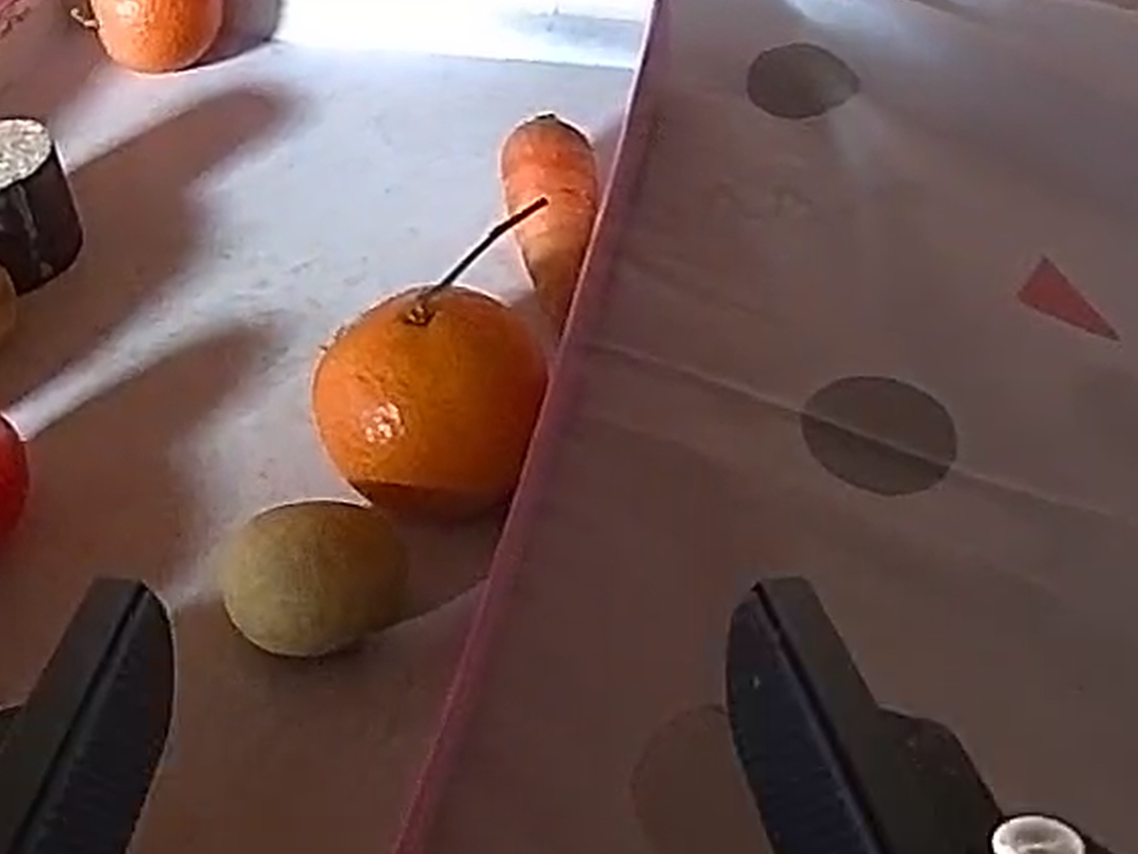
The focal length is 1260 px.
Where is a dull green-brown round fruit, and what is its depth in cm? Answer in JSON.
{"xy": [313, 578], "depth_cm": 18.5}
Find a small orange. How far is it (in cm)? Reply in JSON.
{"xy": [159, 1], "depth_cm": 32.0}
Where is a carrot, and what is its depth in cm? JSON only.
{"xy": [549, 188], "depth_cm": 26.0}
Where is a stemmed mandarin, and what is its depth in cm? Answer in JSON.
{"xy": [429, 397], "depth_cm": 20.0}
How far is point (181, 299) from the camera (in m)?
0.265
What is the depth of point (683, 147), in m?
0.297
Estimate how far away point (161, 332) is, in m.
0.256
